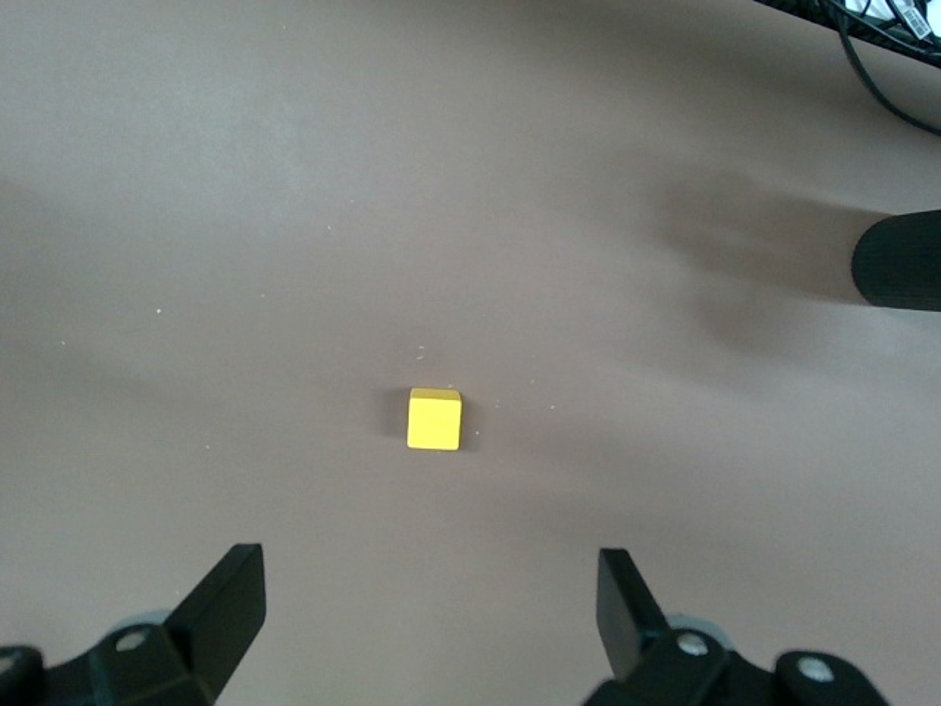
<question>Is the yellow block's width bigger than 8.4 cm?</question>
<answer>no</answer>
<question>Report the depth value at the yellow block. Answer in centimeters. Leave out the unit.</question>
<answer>54.1</answer>
